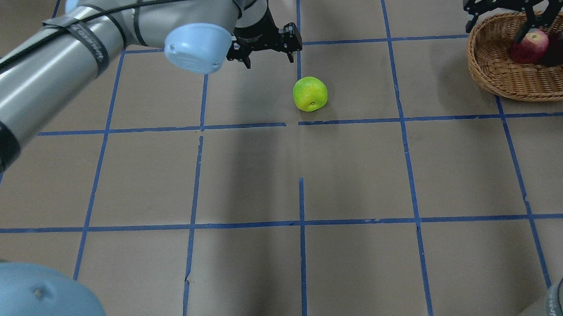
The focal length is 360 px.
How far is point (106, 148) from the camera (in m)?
0.881
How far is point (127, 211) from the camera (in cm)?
81.6
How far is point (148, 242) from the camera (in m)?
0.784
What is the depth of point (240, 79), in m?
0.946
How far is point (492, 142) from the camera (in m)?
0.836
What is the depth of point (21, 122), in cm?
34.0
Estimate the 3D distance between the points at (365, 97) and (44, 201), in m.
0.795
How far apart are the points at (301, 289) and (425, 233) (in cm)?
28.4
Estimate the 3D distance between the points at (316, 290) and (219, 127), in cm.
43.4
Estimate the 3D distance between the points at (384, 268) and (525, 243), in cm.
29.6
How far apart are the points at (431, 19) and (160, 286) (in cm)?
93.4
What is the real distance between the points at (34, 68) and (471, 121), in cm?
84.9
